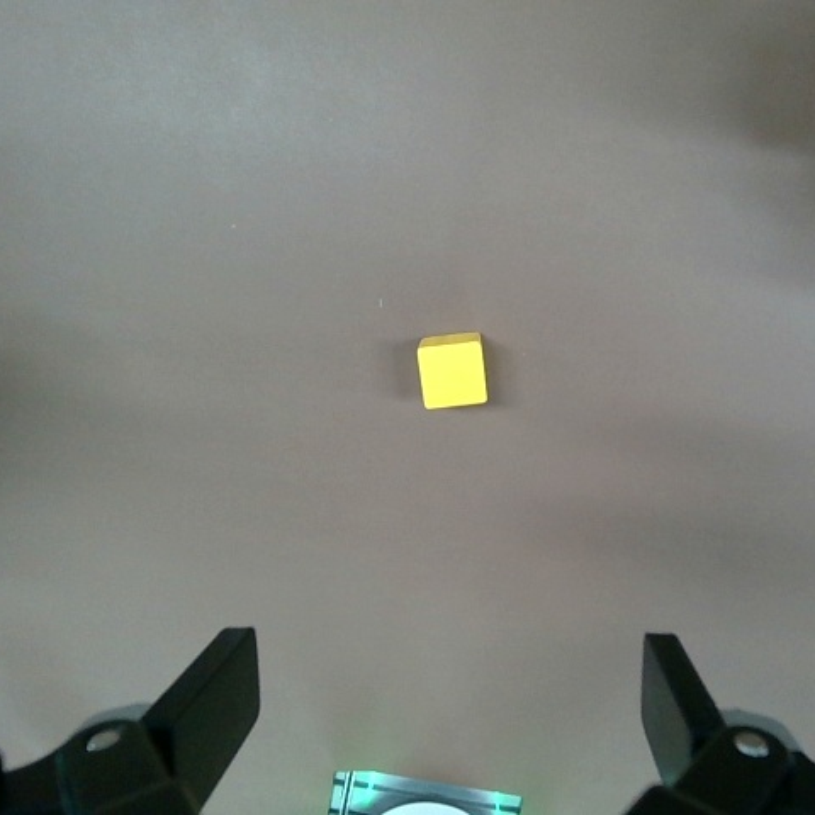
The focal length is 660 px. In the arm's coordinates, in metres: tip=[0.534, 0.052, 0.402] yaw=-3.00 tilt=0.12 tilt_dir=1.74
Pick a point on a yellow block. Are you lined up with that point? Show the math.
Yellow block: at (452, 357)
Going straight down, the gripper lands at: (479, 379)
Offset right in the image ≈ -0.020 m
Offset up in the image ≈ 0.017 m
Image right, in the arm's axes = (cos(yaw), sin(yaw)) = (cos(-3.00), sin(-3.00)) = (-0.990, -0.141)
Image up, in the arm's axes = (-sin(yaw), cos(yaw)) = (0.141, -0.990)
Move = offset right × image right + offset up × image up = -0.020 × (-0.990, -0.141) + 0.017 × (0.141, -0.990) = (0.022, -0.014) m
Goal = tip + move = (0.534, 0.052) + (0.022, -0.014) = (0.556, 0.038) m
Length of the move = √(0.022² + (-0.014)²) = 0.026 m
Lined up (within 0.02 m)? 0.026 ≥ 0.02, so no
